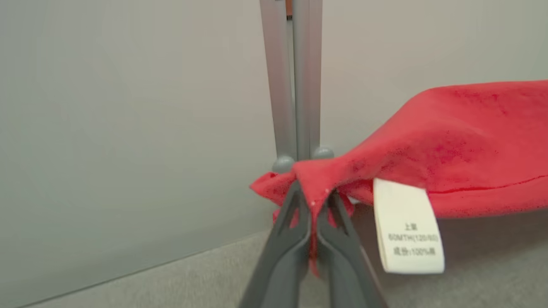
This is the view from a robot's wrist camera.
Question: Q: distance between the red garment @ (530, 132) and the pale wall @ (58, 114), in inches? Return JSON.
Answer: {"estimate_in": 18.0}

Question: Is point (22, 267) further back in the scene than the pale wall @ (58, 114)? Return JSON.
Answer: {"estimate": true}

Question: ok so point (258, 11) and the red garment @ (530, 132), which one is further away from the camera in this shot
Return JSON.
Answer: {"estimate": "point (258, 11)"}

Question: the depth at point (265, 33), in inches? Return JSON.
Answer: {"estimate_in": 15.4}

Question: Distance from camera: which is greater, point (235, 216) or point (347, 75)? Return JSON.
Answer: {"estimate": "point (235, 216)"}

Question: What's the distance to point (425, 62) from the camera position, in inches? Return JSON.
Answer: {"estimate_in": 18.5}

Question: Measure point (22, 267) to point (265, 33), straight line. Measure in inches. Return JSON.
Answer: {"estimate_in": 19.6}

